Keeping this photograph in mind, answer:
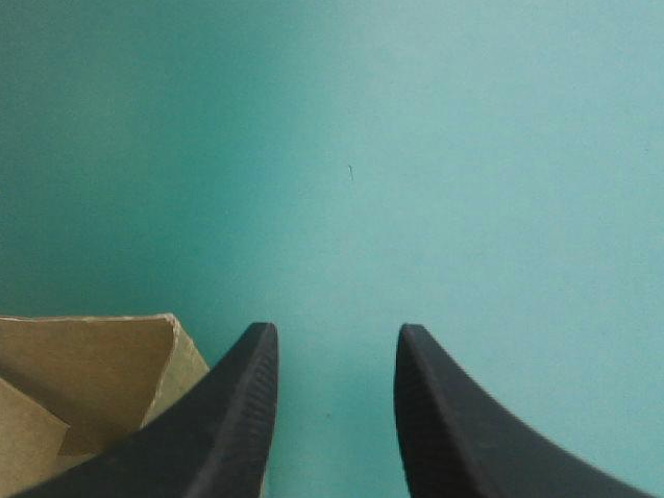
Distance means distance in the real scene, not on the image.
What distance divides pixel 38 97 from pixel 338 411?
335 millimetres

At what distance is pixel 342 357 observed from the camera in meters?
0.35

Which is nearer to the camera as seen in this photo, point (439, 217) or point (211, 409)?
point (211, 409)

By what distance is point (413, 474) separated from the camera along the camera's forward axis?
104 mm

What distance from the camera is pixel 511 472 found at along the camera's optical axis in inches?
2.64

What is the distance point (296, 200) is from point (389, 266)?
8.4 centimetres

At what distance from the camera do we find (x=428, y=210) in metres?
0.37

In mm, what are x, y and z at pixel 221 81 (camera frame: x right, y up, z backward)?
(-88, 133, -406)

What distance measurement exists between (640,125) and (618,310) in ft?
0.47

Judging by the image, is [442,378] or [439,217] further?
[439,217]

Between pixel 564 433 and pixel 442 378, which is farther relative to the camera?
pixel 564 433

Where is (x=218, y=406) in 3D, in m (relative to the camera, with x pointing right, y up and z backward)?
(-0.018, -0.025, -0.083)

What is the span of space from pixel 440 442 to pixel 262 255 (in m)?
0.29

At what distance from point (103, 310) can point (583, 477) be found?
35.3 cm

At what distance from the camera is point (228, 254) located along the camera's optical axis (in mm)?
370

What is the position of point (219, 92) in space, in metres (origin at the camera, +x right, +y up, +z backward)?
(-0.089, 0.125, -0.404)

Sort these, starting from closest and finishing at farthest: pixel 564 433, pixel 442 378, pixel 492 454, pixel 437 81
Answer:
pixel 492 454 < pixel 442 378 < pixel 564 433 < pixel 437 81

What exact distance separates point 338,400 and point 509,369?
114 millimetres

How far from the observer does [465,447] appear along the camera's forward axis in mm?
73

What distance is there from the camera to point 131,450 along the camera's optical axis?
0.234 ft

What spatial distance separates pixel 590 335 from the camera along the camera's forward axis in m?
0.35

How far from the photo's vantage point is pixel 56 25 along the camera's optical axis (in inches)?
16.74

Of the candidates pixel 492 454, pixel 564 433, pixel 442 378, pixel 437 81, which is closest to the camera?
pixel 492 454
